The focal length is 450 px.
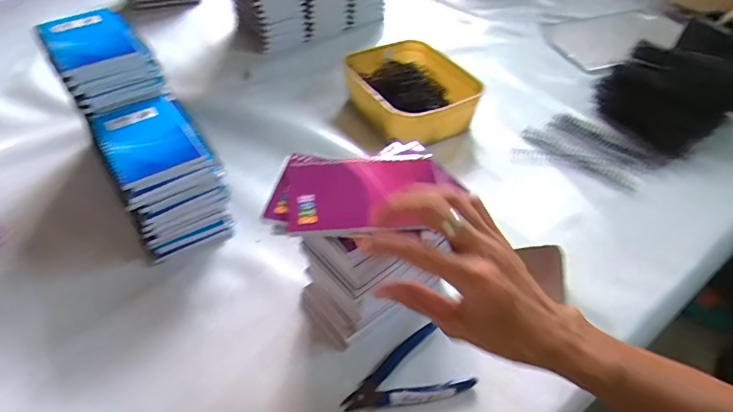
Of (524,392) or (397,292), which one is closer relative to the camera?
(397,292)

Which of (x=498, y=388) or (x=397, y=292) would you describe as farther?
(x=498, y=388)

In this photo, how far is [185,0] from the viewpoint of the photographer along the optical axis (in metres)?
1.012

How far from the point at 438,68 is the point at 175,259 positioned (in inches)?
19.32

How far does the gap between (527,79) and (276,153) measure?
0.488 m

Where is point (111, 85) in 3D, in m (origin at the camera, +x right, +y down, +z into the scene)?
(-0.283, -0.134, 0.503)

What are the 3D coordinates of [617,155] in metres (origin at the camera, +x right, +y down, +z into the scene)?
(0.362, -0.072, 0.652)

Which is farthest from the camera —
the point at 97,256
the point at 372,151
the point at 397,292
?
the point at 372,151

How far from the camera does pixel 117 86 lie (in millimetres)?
507

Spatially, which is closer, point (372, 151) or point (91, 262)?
point (91, 262)

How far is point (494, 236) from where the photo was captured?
29.8cm

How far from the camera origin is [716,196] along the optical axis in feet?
2.071

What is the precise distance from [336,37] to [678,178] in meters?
0.652

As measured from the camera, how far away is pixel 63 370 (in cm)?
42.0

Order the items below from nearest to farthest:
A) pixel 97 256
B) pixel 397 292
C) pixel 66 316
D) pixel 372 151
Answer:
pixel 397 292 → pixel 66 316 → pixel 97 256 → pixel 372 151

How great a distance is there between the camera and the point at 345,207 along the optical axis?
0.370m

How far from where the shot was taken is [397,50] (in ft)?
2.462

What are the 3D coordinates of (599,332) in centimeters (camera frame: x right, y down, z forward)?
(16.0, 8.7, 31.1)

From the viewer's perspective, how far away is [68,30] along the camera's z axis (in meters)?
0.530

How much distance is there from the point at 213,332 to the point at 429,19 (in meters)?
0.855

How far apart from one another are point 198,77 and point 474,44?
1.847ft

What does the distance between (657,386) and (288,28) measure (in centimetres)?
79.5

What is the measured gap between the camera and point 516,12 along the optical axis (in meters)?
1.018
